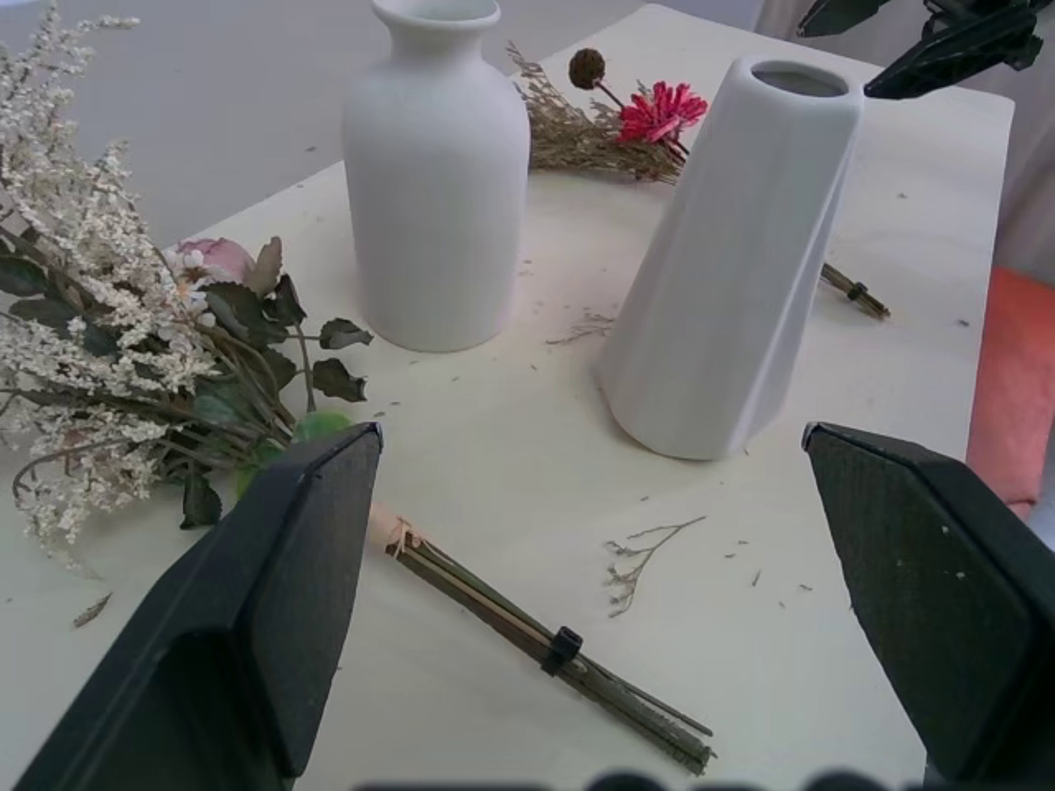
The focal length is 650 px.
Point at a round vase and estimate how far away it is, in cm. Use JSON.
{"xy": [437, 135], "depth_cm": 23.3}
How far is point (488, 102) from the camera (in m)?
0.238
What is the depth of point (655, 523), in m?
0.249
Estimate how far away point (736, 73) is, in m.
0.196
